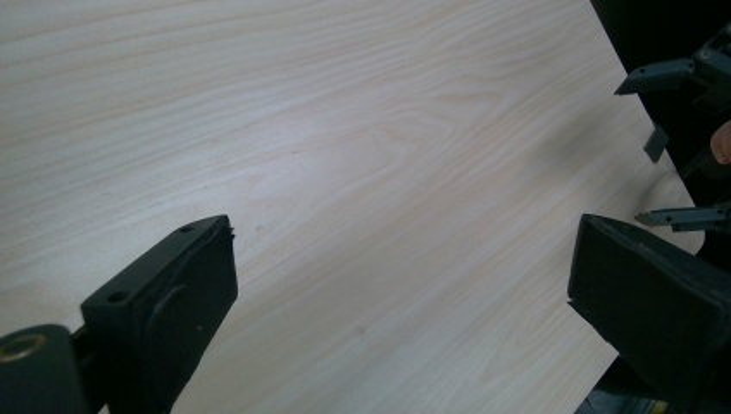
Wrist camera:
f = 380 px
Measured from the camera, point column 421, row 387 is 235 millimeters away.
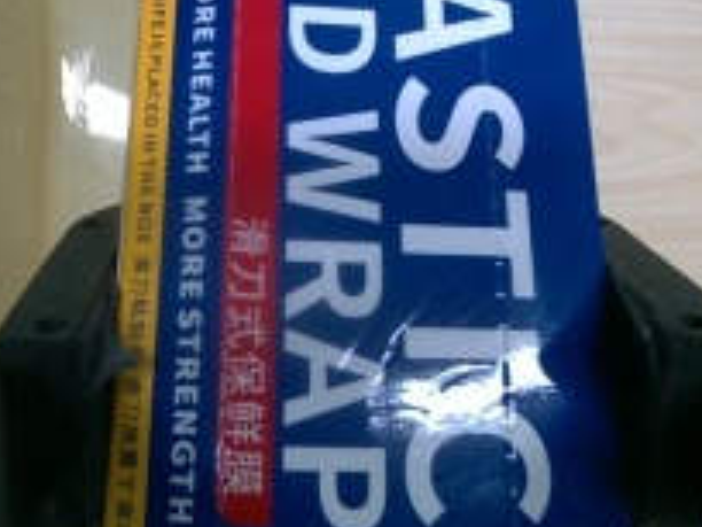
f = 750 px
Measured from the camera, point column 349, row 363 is 83 millimeters away.
